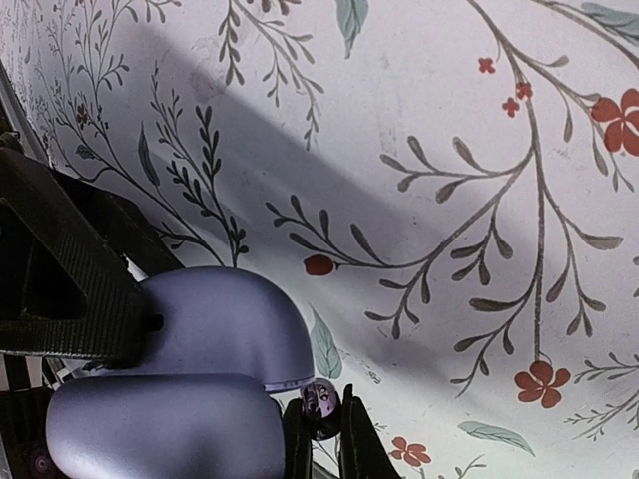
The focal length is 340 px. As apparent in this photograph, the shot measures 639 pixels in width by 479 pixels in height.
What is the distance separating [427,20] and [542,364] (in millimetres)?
94

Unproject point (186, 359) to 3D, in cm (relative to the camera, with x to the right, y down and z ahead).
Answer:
(-2.8, 2.5, 6.4)

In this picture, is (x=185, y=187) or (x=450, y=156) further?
(x=185, y=187)

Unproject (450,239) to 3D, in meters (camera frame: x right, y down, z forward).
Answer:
(0.032, 0.001, 0.080)

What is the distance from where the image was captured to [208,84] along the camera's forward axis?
10.1 cm

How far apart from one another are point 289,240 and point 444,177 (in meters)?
0.052

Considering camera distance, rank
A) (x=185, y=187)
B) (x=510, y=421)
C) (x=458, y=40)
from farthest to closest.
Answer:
(x=185, y=187)
(x=510, y=421)
(x=458, y=40)

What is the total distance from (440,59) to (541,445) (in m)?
0.122

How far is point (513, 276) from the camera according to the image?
0.075 metres

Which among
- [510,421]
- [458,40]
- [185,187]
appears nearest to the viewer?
[458,40]

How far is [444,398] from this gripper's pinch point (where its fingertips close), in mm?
39

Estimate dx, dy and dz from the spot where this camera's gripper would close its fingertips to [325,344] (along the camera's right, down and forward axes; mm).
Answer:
(0, -15, 21)

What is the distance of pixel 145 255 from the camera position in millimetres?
112

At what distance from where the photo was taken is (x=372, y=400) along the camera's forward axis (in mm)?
113

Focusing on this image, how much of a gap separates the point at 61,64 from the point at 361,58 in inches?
8.15

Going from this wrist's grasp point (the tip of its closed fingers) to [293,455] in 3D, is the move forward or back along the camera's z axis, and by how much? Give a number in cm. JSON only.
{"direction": "back", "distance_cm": 3.1}

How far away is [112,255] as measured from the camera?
0.238ft

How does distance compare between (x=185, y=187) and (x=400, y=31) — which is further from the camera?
(x=185, y=187)

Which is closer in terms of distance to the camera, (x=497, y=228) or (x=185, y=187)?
(x=497, y=228)

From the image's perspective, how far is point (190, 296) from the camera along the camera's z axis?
7.0 centimetres

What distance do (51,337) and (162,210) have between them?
0.082m

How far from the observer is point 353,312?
103 mm

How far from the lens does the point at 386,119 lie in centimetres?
7.8

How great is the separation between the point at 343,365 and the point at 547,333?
0.068 metres

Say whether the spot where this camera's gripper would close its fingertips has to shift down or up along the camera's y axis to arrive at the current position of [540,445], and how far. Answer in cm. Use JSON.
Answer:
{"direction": "down", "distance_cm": 1.9}

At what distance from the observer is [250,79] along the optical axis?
0.305ft

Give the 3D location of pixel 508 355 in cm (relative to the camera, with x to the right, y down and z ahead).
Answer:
(5.3, 3.3, 8.1)
